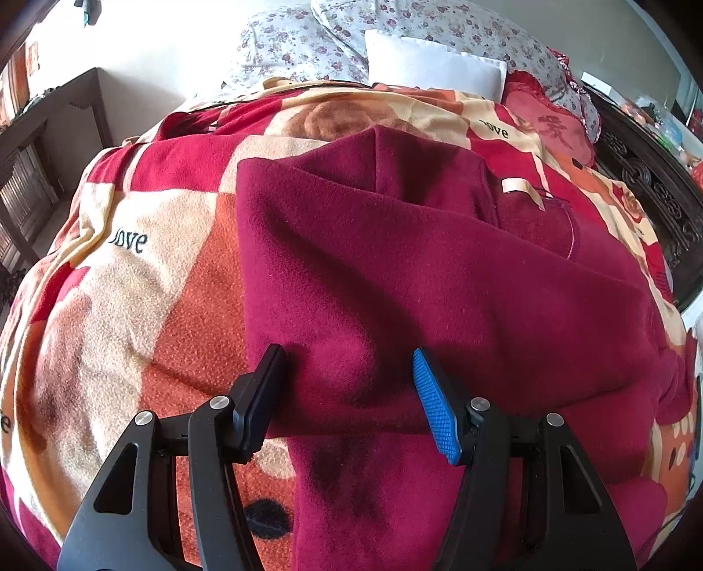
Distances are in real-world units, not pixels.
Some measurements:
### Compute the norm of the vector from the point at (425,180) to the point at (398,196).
Around 3.2 cm

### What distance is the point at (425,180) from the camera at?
Around 17.0 cm

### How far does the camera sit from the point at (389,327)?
Around 11.6 cm

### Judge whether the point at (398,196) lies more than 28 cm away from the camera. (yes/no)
No

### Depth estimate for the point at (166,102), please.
Around 83.6 cm

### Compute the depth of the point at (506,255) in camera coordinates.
Around 14.1 cm

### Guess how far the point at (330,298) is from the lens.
Around 11.2 cm

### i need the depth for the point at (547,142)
Around 52.3 cm

